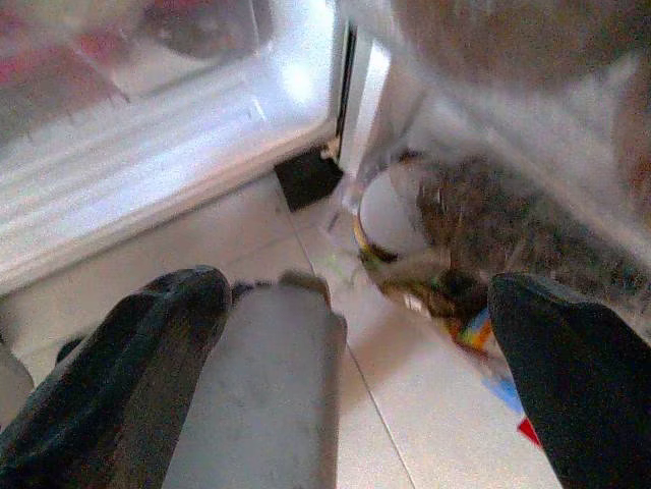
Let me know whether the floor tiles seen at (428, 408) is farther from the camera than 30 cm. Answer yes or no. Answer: Yes
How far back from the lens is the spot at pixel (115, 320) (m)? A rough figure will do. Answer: 0.07 m
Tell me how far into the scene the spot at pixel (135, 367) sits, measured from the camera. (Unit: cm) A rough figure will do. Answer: 6 cm
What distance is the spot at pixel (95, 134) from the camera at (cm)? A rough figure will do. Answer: 43 cm
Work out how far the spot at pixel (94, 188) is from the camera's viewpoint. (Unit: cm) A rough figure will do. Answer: 43 cm
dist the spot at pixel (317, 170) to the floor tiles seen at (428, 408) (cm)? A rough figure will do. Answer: 33 cm
